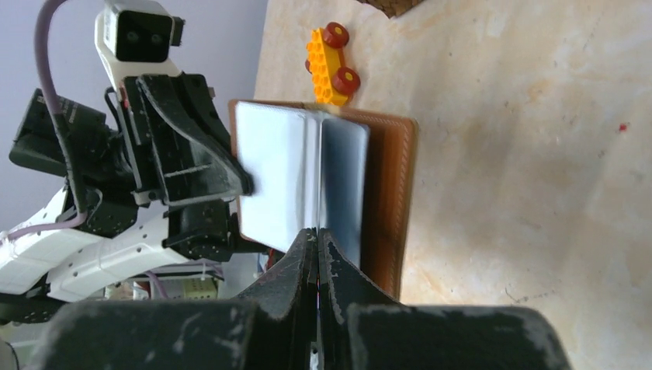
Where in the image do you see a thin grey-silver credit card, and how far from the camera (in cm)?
(343,186), 15.5 cm

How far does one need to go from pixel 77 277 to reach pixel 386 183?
0.50 m

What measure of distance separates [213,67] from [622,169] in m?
0.69

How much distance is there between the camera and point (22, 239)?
1.256ft

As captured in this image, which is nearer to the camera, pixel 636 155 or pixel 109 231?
pixel 636 155

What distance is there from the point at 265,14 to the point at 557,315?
70.8cm

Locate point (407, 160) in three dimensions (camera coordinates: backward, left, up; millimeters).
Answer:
(-131, -32, 10)

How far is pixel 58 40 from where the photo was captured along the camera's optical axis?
0.57 metres

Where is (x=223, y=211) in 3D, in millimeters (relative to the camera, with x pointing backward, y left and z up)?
(-474, 145, -37)

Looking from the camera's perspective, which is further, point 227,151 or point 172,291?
point 172,291

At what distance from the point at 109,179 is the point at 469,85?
33.5cm

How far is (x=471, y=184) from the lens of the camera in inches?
8.83

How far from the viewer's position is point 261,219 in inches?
8.98

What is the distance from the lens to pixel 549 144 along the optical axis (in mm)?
182

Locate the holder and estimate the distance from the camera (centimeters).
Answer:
(389, 201), 14.2 centimeters

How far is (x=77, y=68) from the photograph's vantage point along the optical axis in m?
0.59

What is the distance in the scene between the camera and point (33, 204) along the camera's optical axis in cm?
63.8

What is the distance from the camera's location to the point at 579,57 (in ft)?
0.56

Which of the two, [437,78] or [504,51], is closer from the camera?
[504,51]
